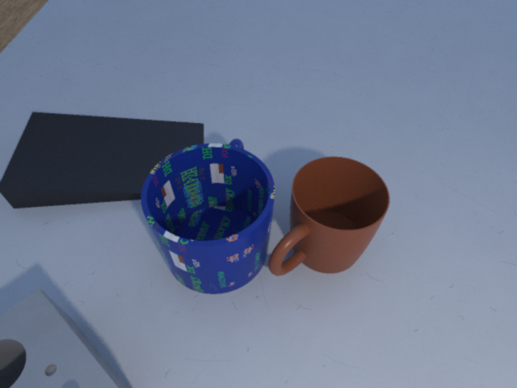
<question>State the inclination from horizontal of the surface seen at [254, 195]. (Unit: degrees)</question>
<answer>88°</answer>
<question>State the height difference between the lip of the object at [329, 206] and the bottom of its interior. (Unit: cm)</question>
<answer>6.8 cm</answer>
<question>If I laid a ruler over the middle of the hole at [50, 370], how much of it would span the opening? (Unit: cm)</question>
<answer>0.7 cm</answer>
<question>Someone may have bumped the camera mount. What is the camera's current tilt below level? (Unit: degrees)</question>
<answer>51°</answer>
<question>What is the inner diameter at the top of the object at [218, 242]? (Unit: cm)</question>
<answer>9.0 cm</answer>
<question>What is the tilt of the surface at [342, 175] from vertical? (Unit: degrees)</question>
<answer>2°</answer>
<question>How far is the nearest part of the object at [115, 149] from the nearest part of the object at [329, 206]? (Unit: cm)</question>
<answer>9.7 cm</answer>
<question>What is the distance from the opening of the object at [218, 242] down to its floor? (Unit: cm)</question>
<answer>7.7 cm</answer>
